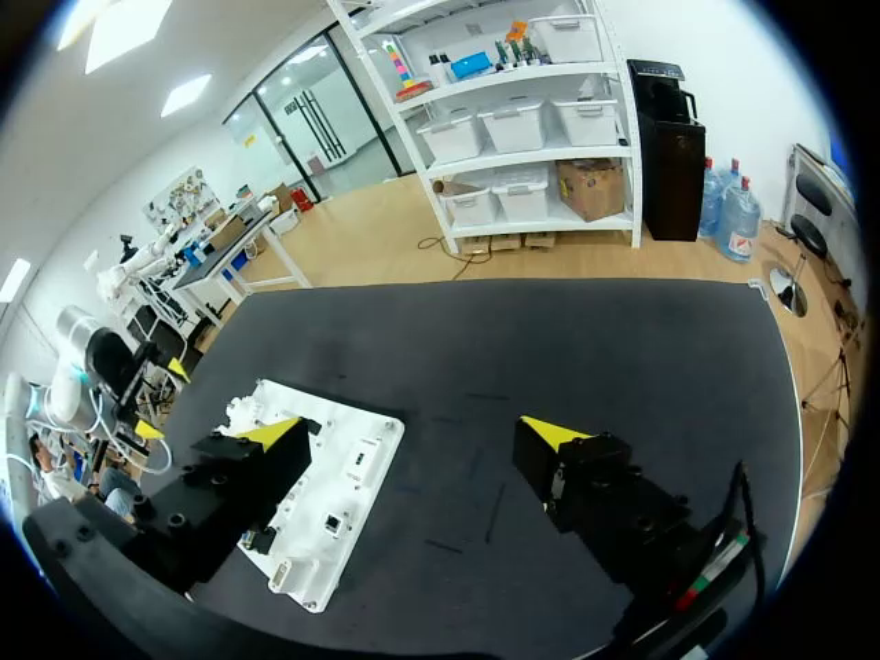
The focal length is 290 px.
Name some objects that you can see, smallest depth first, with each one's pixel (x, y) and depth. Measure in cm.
white plastic panel: [319, 523]; 24.6 cm
white storage bin: [586, 121]; 82.3 cm
white storage bin: [514, 124]; 99.0 cm
white metal shelf: [557, 147]; 99.6 cm
brown cardboard box: [594, 189]; 106.7 cm
white storage bin: [457, 135]; 115.7 cm
white storage bin: [521, 191]; 127.6 cm
white metal shelf: [561, 217]; 130.3 cm
brown cardboard box: [234, 227]; 142.2 cm
brown cardboard box: [532, 239]; 145.2 cm
white storage bin: [473, 208]; 147.3 cm
brown cardboard box: [499, 242]; 155.5 cm
brown cardboard box: [283, 197]; 328.8 cm
red object: [301, 200]; 350.5 cm

